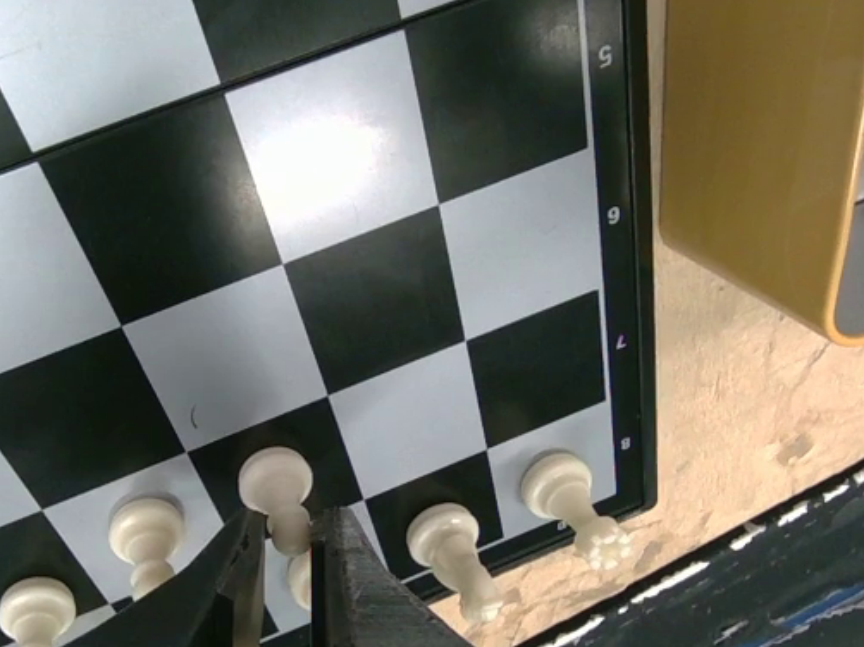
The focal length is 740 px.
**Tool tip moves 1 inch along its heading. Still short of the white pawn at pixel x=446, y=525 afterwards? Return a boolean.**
false

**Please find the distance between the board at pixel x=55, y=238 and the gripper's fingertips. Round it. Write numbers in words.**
three inches

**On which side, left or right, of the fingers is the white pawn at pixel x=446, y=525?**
right

